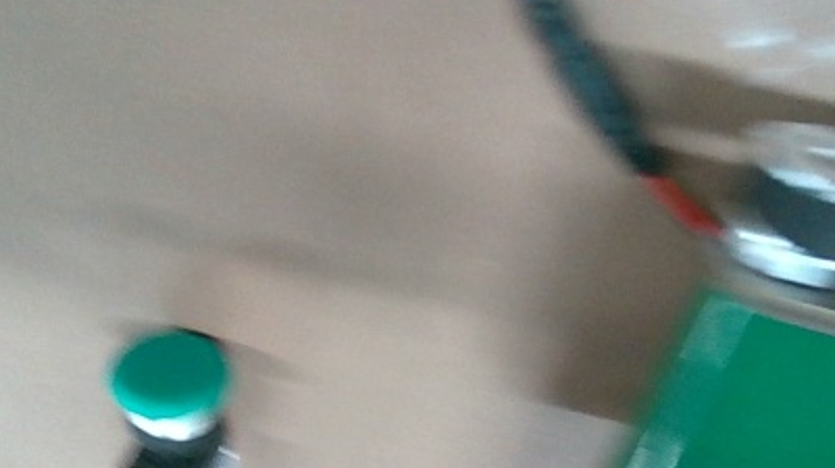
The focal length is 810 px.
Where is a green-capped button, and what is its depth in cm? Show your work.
Pixel: (173, 377)
Endpoints: (111, 375), (228, 375)
Size in pixels = 228 - 111 = 117 px
Physical size ≈ 3.6 cm
Distance = focal length × physical size / size in pixels = 810 × 3.6 / 117 = 24.9 cm
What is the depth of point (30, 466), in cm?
33.9
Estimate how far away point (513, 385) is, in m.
0.265
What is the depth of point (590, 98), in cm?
19.8
